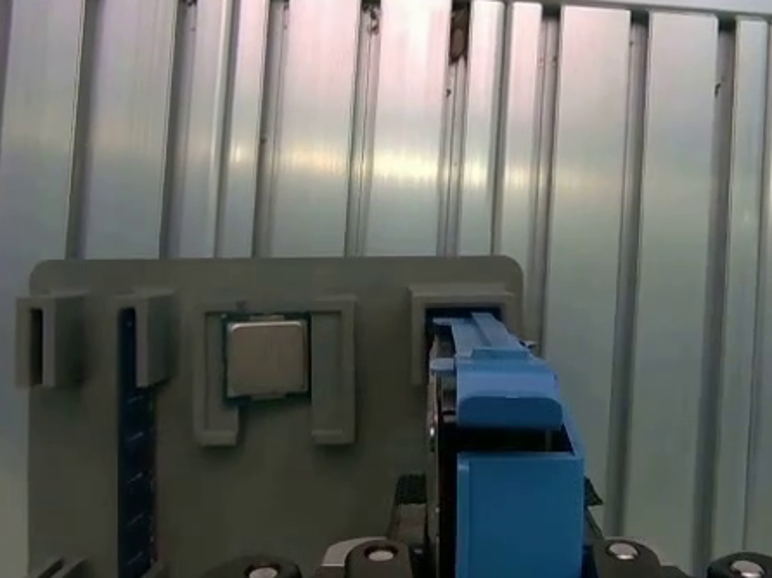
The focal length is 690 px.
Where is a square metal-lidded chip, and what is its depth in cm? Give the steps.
Location: (262, 357)
Edges: (225, 358), (307, 358)
Size in pixels = 307 - 225 = 82 px
Physical size ≈ 3.2 cm
Distance = focal length × physical size / size in pixels = 690 × 3.2 / 82 = 26.9 cm
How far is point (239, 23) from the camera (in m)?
0.300
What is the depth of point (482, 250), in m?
0.299
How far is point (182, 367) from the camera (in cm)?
28.2
